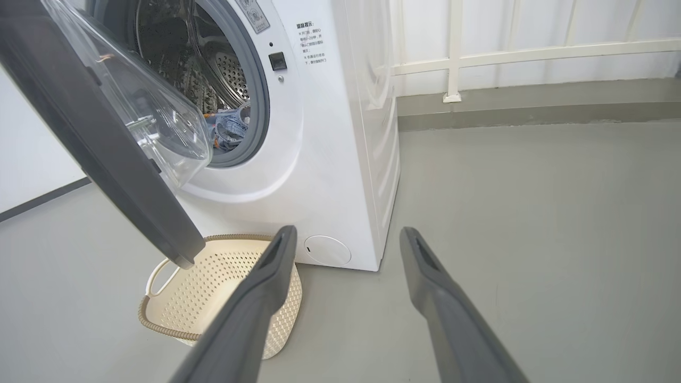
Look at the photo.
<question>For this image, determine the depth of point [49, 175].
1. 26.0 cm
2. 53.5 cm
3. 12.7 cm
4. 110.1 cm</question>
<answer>4</answer>
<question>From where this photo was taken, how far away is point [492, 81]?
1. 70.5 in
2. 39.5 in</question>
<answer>2</answer>
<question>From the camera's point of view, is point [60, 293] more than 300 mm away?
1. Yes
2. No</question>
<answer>1</answer>
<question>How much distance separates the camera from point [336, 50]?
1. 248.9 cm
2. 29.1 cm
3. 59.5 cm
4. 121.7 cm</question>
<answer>2</answer>
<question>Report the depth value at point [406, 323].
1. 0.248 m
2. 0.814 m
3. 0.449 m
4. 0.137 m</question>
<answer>3</answer>
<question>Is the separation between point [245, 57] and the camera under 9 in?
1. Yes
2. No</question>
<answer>2</answer>
